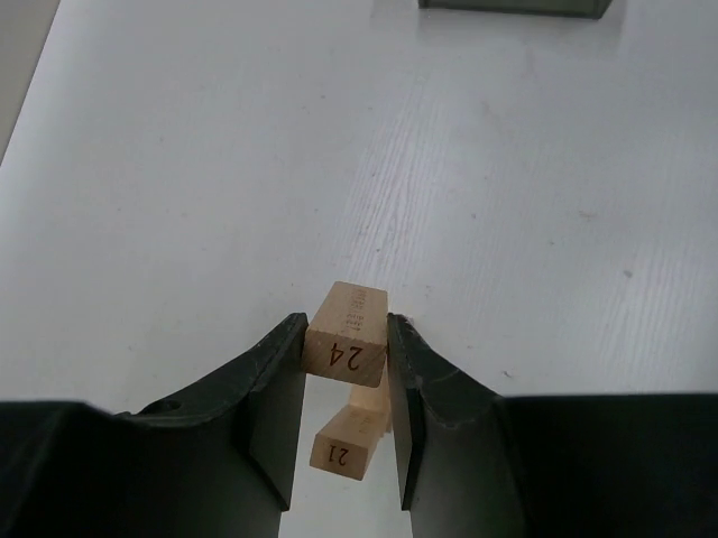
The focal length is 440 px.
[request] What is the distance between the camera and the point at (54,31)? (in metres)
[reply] It's 0.434 m away.
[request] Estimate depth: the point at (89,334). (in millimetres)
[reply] Close to 394 mm.
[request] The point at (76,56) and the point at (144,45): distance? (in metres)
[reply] I get 0.072 m.
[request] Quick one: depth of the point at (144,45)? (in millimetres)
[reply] Close to 418 mm.
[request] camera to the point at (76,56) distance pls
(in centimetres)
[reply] I'd estimate 42.7 cm.
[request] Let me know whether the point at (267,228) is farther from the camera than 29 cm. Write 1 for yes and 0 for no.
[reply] 1
